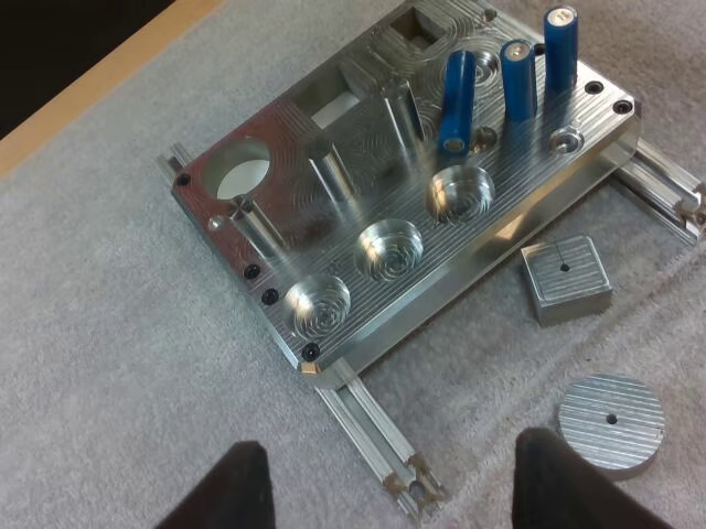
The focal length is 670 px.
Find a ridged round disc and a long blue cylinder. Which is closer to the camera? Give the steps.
Ridged round disc: at (611, 416), depth ≈ 33.8 cm
Long blue cylinder: at (459, 88), depth ≈ 39.7 cm
Compare the depths: 33.8 < 39.7
Answer: ridged round disc
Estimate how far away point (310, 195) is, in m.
0.414
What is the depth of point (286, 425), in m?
0.411
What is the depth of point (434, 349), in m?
0.408
